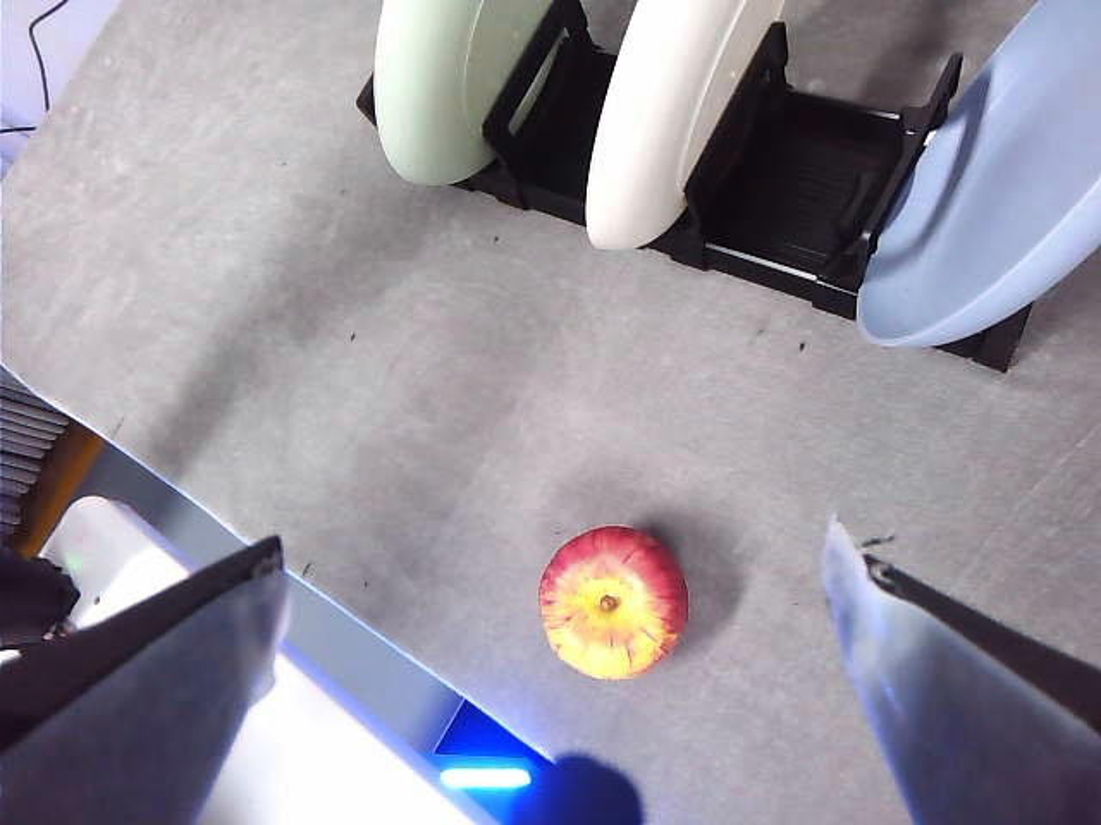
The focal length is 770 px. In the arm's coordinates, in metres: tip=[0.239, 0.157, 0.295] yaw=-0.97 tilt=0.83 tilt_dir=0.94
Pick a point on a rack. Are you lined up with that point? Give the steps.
Rack: pixel (775, 172)
Where the gripper would land, going straight down: (752, 677)
Offset right in the image: about 0.039 m
Offset up in the image: about 0.279 m
Image right, in the arm's axes = (cos(yaw), sin(yaw)) = (cos(-0.97), sin(-0.97)) = (0.565, -0.825)
Image up, in the arm's axes = (-sin(yaw), cos(yaw)) = (0.825, 0.565)
Move = offset right * image right + offset up * image up = 0.039 * (0.565, -0.825) + 0.279 * (0.825, 0.565) = (0.252, 0.125) m
Goal = tip + move = (0.239, 0.157) + (0.252, 0.125) = (0.491, 0.282) m
Distance to move = sqrt(0.252^2 + 0.125^2) = 0.281 m
Lined up (within 0.02 m)? 0.281 >= 0.02, so no
